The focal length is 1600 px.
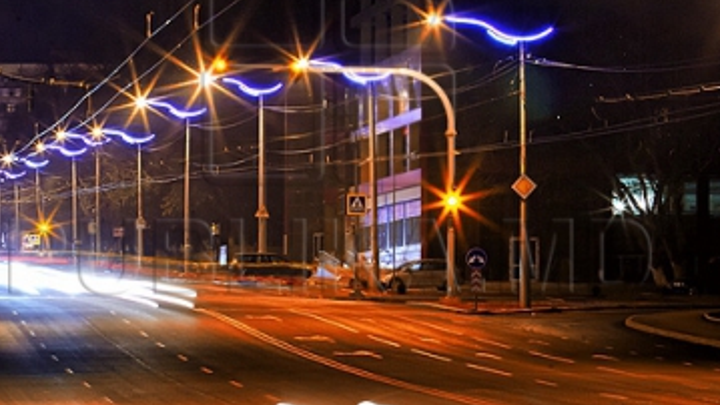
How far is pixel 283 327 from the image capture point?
46813 millimetres

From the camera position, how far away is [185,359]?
119 feet

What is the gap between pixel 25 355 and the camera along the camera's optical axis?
37.0 meters

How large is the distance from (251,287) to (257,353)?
38.3 m

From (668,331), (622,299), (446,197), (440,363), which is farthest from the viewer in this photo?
(622,299)

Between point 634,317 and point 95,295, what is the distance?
21548 millimetres

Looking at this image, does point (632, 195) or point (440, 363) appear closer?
point (440, 363)

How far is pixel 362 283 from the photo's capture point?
70.0 metres

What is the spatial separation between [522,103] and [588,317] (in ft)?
25.2

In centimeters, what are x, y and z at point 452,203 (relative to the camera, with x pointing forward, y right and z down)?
(5708, 328, 3)

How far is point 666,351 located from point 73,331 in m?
16.1

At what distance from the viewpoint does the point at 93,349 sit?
3855 centimetres

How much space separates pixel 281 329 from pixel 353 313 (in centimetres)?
860

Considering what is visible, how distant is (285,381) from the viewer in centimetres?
3101

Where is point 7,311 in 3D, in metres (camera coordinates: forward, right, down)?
(53.38, -11.81, 3.66)

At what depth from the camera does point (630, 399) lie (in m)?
27.6

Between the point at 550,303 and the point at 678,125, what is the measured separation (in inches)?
677

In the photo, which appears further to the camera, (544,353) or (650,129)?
(650,129)

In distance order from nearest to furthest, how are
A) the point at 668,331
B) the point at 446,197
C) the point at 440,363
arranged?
the point at 440,363 < the point at 668,331 < the point at 446,197

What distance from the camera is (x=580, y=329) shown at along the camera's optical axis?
159 feet

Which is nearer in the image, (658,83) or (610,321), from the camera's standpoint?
(610,321)

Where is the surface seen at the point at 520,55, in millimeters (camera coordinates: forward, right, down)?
(54112, 5428, -4989)

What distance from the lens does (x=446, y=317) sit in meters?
52.6
